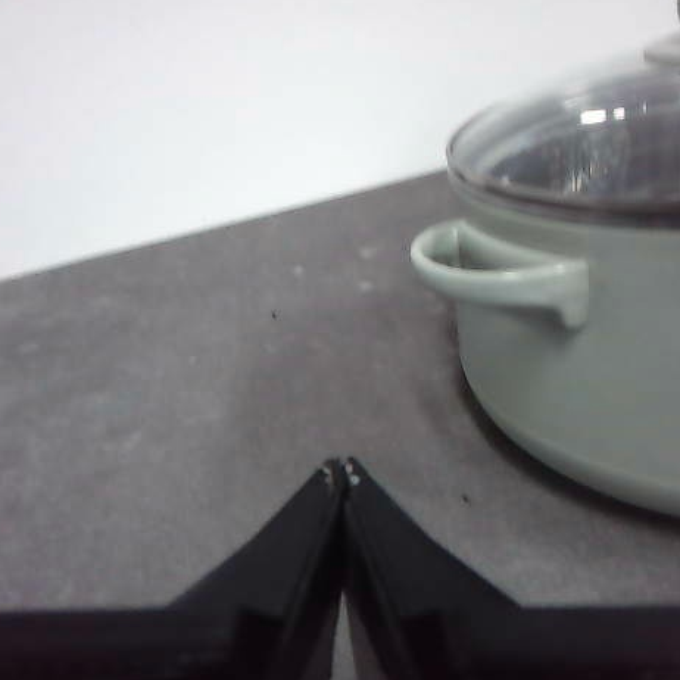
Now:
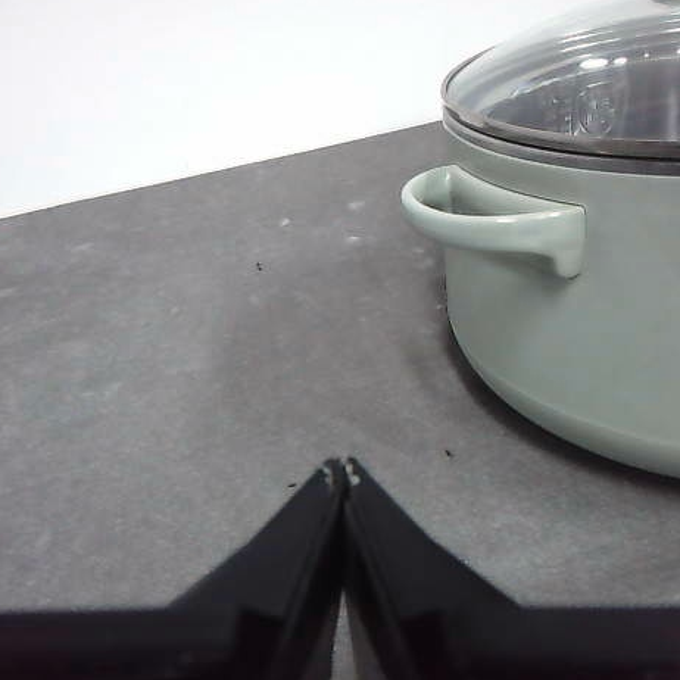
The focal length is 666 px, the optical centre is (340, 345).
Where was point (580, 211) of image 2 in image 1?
[584, 265]
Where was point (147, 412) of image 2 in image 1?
[167, 463]
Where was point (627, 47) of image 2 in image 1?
[626, 99]
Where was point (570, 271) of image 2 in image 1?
[576, 322]
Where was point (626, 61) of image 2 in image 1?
[625, 112]
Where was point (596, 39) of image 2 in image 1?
[596, 92]
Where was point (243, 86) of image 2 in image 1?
[256, 141]
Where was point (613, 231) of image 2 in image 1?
[616, 282]
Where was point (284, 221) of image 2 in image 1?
[298, 269]
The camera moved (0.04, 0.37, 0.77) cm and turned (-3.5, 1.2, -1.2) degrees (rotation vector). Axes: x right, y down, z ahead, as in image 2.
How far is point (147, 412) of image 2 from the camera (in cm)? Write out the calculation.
Same point in image 1: (167, 463)
Lens distortion: small
Without the rotation = (167, 463) rotated by (3.5, -1.2, 1.2) degrees = (152, 418)
Shift in y = 418 - 412 = 6 px, too small to triangulate
Depth: about 37.2 cm
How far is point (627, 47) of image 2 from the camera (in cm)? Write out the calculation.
Same point in image 1: (626, 99)
Lens distortion: small
Without the rotation = (626, 99) rotated by (3.5, -1.2, 1.2) degrees = (622, 60)
Shift in y = 60 - 47 = 13 px
Pixels from centre = 60 - 345 = -285 px
Depth = (focal length * move down - pixels from centre * move ahead) / shift = (666 * 0.37 - (-285) * 0.77) / 13 = (246.42 - (-219.45)) / 13 = 465.87 / 13 = 35.8 cm
